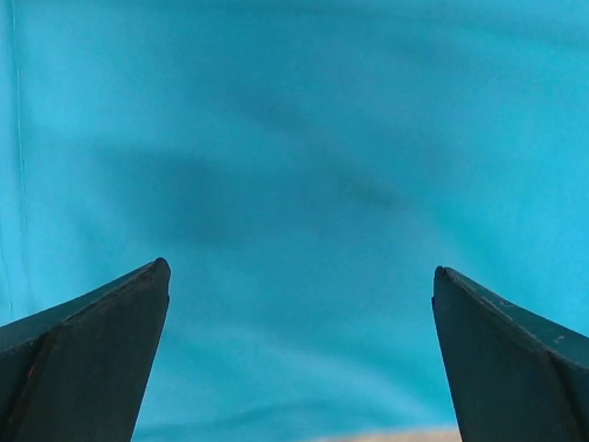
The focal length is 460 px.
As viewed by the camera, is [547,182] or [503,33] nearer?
[503,33]

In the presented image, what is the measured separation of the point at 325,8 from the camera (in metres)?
0.169

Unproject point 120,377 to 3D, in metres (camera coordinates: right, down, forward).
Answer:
(-0.043, 0.039, 0.116)

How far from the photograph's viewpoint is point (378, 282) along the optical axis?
227 millimetres

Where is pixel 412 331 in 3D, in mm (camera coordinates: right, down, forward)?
(64, 60, 245)

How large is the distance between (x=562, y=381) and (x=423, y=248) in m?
0.158

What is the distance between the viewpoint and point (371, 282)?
226 millimetres

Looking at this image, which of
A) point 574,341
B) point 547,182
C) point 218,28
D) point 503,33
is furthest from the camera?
point 547,182

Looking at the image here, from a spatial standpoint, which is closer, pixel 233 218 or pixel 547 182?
pixel 233 218

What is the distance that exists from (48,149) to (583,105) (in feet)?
0.758

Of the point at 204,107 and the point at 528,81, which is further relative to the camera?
the point at 528,81

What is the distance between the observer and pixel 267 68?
175 millimetres

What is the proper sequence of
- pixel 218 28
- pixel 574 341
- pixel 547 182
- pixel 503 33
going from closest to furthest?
pixel 574 341 → pixel 218 28 → pixel 503 33 → pixel 547 182

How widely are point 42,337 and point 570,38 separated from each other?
0.730 feet

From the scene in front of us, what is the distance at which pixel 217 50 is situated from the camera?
0.167m

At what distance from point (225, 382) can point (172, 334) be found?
0.135ft

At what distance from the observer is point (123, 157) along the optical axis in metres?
0.175

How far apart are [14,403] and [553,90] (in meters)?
0.226

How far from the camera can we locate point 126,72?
163 mm

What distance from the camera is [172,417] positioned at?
237 millimetres

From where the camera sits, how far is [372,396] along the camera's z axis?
26.2 cm

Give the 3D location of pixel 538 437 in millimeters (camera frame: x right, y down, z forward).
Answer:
(42, 37, 76)

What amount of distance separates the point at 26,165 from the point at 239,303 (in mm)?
103
